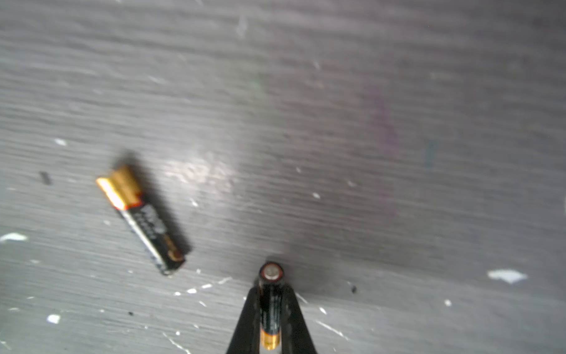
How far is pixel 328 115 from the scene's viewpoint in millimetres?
62

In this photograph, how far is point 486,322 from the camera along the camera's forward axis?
0.095 metres

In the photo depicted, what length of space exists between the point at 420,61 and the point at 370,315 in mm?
97

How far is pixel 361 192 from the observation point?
0.237 ft

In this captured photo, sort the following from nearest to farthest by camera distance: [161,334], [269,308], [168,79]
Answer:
1. [168,79]
2. [269,308]
3. [161,334]

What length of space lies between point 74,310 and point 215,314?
85mm

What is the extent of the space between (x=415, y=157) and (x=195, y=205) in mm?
76

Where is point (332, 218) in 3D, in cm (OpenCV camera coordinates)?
(1.8, 1.4, 7.7)

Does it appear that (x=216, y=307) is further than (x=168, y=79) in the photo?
Yes

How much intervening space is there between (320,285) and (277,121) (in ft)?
0.227

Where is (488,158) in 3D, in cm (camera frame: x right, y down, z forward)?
(6.0, -0.5, 6.5)

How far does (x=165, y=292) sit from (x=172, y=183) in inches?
2.40

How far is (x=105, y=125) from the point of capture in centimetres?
6.6

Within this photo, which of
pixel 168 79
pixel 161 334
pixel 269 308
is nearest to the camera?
pixel 168 79

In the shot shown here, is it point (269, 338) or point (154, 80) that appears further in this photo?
point (269, 338)

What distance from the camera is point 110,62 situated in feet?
0.191

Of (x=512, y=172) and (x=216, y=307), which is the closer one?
(x=512, y=172)

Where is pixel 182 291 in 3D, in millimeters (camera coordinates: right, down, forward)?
(-49, 52, 99)

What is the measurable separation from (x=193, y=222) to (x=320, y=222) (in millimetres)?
49

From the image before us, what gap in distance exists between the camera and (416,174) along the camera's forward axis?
6.9 cm

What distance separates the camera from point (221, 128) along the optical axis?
65 millimetres

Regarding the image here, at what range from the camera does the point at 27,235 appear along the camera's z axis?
0.294 ft

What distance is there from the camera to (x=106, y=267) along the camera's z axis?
0.096 m
